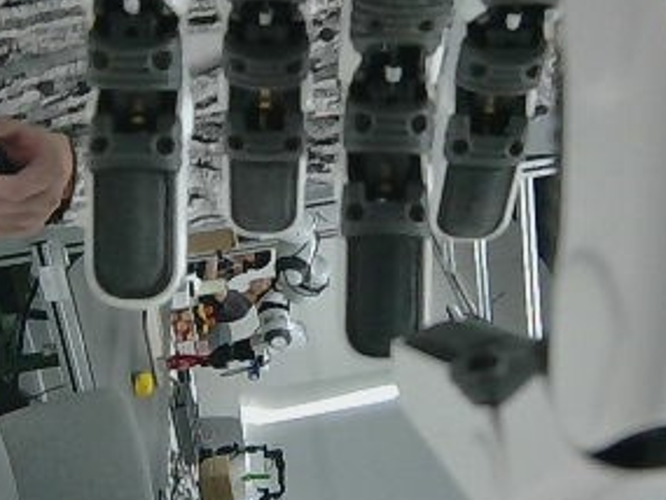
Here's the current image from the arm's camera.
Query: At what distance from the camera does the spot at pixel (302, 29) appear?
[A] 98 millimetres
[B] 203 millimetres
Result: B
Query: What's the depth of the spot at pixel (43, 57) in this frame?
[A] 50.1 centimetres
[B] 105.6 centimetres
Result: B
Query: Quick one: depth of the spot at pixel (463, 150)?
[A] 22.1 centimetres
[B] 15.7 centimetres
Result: A
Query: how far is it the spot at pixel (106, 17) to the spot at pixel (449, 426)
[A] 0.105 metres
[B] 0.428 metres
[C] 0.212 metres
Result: A
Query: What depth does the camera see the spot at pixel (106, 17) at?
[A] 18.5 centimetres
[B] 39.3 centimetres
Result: A
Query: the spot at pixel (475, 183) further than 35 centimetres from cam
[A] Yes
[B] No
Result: B
